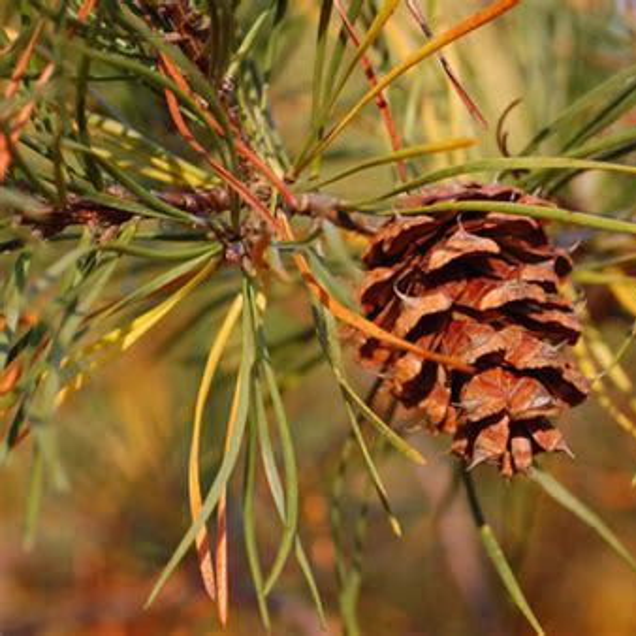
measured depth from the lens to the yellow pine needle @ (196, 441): 0.267 metres
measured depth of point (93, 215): 0.267 metres
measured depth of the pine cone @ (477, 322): 0.271 metres
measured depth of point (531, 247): 0.276 metres
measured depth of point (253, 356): 0.261 metres
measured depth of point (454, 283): 0.273 metres
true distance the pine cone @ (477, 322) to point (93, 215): 0.065 metres
